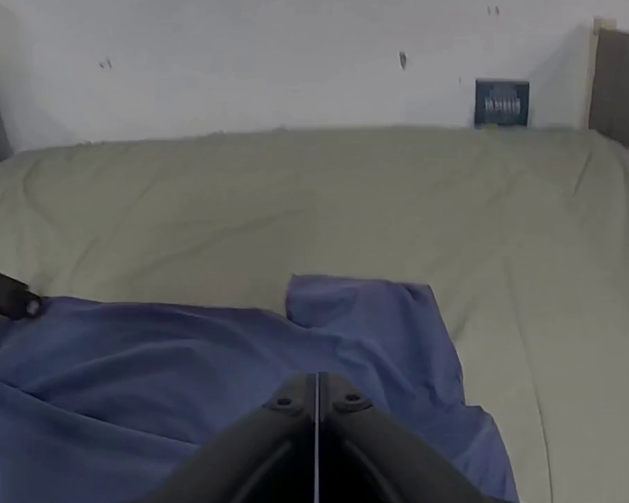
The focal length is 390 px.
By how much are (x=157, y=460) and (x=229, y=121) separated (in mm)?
1096

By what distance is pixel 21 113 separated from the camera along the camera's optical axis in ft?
4.126

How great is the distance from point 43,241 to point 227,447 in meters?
0.727

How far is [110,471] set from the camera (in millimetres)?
273

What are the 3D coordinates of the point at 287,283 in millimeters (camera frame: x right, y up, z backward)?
(-33, -40, -488)

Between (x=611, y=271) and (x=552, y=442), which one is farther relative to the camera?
(x=611, y=271)

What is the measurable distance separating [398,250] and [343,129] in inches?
24.87

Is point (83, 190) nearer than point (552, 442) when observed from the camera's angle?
No

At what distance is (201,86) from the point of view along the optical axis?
114.1 centimetres

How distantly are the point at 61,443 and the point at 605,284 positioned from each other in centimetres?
63.1

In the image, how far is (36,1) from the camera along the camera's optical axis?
0.997 metres

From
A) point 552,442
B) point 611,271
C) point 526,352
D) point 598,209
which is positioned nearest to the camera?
point 552,442

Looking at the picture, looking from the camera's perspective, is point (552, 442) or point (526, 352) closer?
point (552, 442)

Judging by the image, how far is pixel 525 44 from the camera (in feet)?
3.106

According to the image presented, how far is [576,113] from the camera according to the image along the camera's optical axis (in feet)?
3.376

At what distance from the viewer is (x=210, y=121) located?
1203 millimetres

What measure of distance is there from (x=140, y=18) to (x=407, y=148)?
3.066ft

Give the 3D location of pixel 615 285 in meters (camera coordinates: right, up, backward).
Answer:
(0.387, -0.054, -0.413)

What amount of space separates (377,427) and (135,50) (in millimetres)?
1364

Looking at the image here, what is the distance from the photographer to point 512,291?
1.450 ft

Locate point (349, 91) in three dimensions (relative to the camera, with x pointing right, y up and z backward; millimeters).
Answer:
(105, 475, -1107)

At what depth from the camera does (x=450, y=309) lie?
43.2 cm

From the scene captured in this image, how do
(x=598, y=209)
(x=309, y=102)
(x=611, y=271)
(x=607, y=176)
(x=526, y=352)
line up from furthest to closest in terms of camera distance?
(x=309, y=102) > (x=607, y=176) > (x=598, y=209) > (x=611, y=271) > (x=526, y=352)
